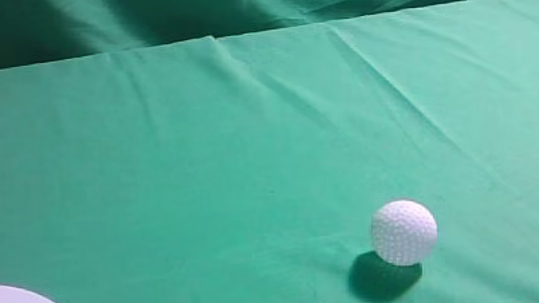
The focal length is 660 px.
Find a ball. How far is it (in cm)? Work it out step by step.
Location: (402, 224)
Edge pixels: (404, 200), (404, 266)
Apparent span = 266 - 200 = 66 px
Real span ~ 3.9 cm
Distance from the camera = focal length * real span / apparent span = 660 * 3.9 / 66 = 39.0 cm
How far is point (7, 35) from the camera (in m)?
0.677
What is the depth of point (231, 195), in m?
0.478
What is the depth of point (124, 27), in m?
0.714
